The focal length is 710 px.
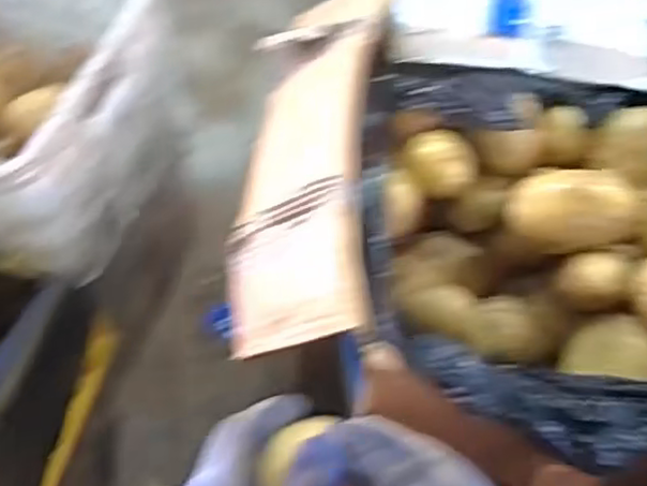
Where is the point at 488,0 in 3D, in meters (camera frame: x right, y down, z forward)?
(0.182, -0.269, 0.765)

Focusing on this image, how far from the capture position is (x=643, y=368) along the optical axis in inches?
25.68

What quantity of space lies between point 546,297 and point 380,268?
17.0 cm

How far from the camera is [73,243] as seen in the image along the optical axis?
88.1cm

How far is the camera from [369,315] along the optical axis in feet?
2.002

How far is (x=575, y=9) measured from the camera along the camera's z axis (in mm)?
752

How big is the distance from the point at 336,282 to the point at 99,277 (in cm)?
44.5

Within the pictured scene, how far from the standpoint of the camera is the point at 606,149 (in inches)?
28.61

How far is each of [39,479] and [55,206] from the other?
294 mm

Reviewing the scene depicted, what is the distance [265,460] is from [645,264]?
1.360 ft

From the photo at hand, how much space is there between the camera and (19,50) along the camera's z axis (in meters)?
0.992

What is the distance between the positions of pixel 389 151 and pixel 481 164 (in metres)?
0.094

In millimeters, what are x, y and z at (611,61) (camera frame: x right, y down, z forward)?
(297, -190, 731)

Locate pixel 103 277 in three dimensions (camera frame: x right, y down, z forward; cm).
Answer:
(-29.9, 4.3, 96.7)

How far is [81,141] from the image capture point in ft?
2.711

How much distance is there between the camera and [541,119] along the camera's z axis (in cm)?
72.1

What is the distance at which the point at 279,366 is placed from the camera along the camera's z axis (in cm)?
91.5

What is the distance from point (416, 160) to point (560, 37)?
218 millimetres
